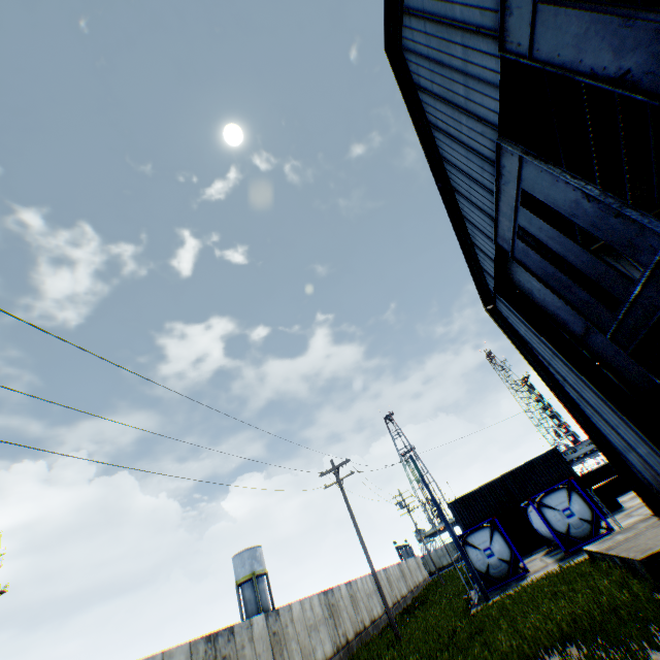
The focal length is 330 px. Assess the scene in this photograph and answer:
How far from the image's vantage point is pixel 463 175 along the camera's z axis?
530 inches

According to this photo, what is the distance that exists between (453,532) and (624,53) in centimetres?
2062

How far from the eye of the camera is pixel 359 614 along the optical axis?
23.6m

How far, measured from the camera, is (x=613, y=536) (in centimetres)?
1361

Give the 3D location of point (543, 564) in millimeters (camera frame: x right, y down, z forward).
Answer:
(12108, 13275, 18672)

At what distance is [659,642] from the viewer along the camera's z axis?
6160mm

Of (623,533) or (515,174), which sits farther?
(623,533)

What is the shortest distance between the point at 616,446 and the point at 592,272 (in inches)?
370

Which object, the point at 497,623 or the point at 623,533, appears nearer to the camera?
the point at 497,623

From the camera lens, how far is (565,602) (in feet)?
30.1

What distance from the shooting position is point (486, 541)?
20.1 meters

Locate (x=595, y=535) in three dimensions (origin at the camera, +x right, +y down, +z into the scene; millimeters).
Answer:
(15339, 11884, 19062)

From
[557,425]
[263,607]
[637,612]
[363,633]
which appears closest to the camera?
[637,612]

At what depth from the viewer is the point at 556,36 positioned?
22.3 ft

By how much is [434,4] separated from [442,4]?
440mm

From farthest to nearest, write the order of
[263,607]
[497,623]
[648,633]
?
1. [263,607]
2. [497,623]
3. [648,633]

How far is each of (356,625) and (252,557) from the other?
89.4ft

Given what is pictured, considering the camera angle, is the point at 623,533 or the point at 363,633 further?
the point at 363,633

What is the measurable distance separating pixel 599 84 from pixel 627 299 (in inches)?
214

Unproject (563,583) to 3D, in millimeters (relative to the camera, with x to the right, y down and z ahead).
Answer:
(8427, 9134, 11906)

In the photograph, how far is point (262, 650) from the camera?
1417 cm

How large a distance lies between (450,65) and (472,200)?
197 inches

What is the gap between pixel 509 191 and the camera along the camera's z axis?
433 inches
